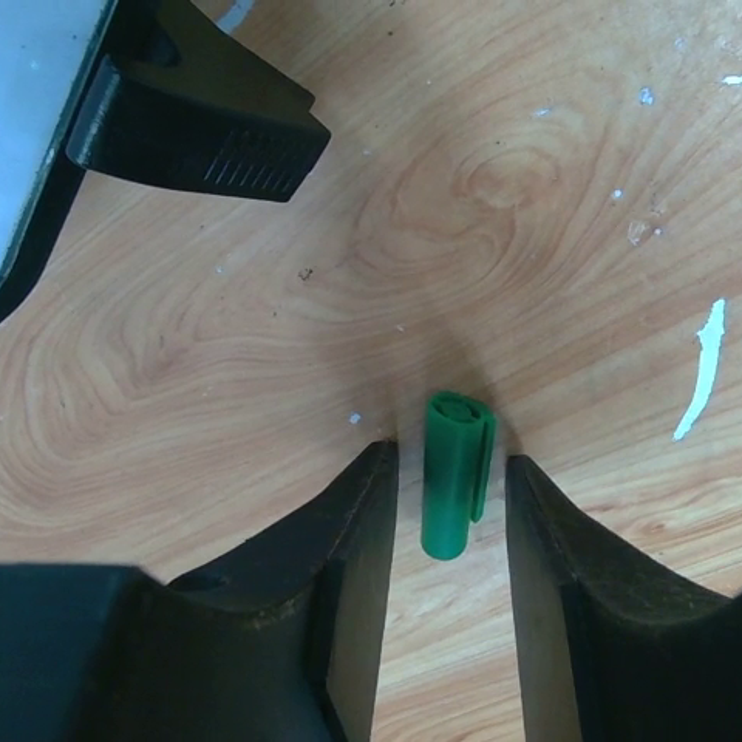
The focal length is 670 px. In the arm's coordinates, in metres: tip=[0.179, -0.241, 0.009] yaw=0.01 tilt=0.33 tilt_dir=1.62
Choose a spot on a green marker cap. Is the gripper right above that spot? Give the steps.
Green marker cap: pixel (461, 421)
Going straight down, the gripper lands at: (449, 460)
Offset right in the picture ≈ 0.003 m
Offset up in the picture ≈ 0.016 m
Picture right, in the arm's axes = (cos(yaw), sin(yaw)) = (cos(0.01), sin(0.01)) = (1.000, 0.010)
Picture up, in the arm's axes = (-sin(yaw), cos(yaw)) = (-0.010, 1.000)
Move = offset right · picture right + offset up · picture up = 0.003 · (1.000, 0.010) + 0.016 · (-0.010, 1.000) = (0.003, 0.016) m
New position = tip + move = (0.179, -0.241) + (0.003, 0.016) = (0.182, -0.225) m
Distance to move = √(0.003² + 0.016²) = 0.016 m
Lined up (within 0.02 m)? 0.016 < 0.02, so yes
